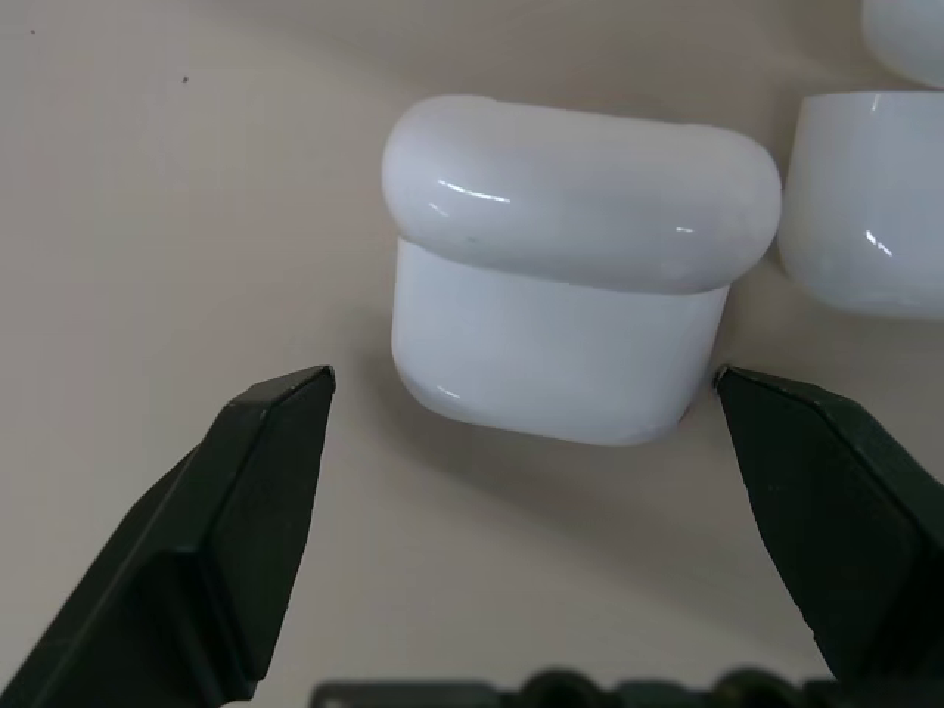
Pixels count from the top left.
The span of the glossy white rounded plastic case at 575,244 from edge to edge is 4.6 cm.
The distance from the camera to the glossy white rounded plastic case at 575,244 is 6.8 cm.
